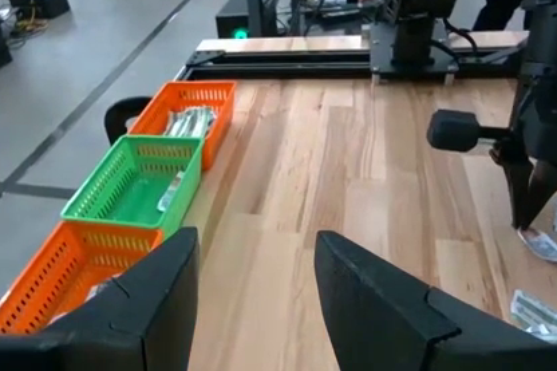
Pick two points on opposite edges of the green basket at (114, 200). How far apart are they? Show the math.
True size ~ 12.0 cm
Edge pixels: (93, 172), (196, 190)
Apparent size = sqrt((196 - 93)**2 + (190 - 172)**2) = 105 px
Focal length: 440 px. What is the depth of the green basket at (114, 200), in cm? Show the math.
Depth = focal length * true size / apparent size = 440 * 12.0 / 105 = 50.3 cm
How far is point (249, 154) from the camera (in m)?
0.578
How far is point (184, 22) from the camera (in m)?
3.590
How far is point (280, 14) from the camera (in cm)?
253.6
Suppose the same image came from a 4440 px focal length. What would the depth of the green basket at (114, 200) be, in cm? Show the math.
Depth = focal length * true size / apparent size = 4440 * 12.0 / 105 = 507.4 cm
